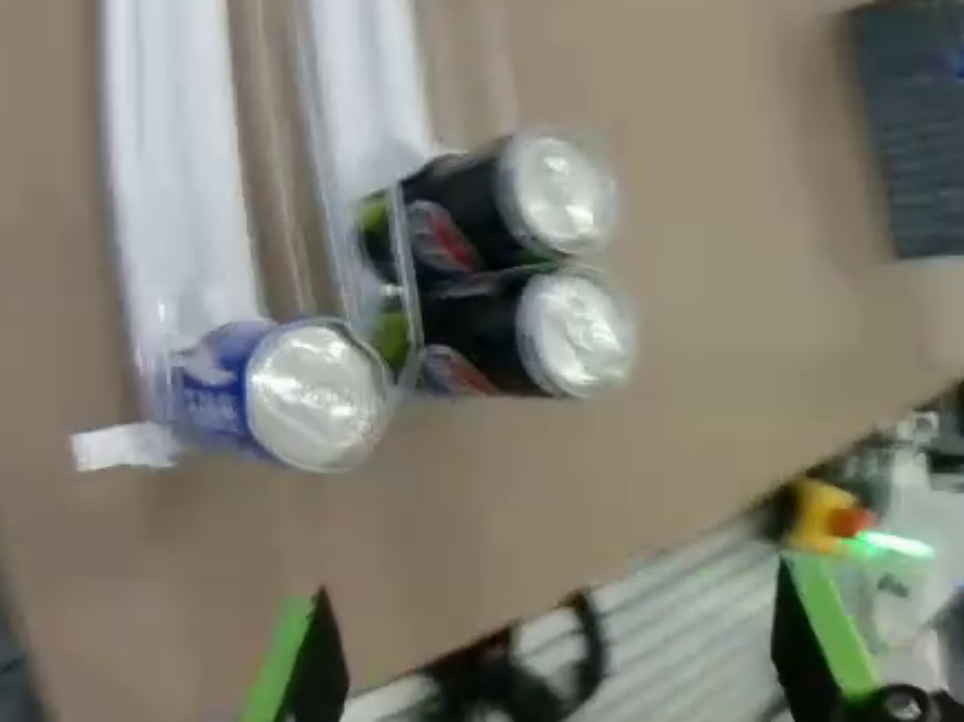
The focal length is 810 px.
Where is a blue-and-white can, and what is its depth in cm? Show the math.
Pixel: (292, 396)
Opposite edges: (282, 325), (282, 463)
Size in the image = 463 - 325 = 138 px
Actual size ≈ 4.5 cm
Depth = focal length * actual size / size in the image = 810 * 4.5 / 138 = 26.4 cm
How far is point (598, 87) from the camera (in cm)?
54.9
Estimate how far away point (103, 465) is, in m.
0.341
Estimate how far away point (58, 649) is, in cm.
32.7
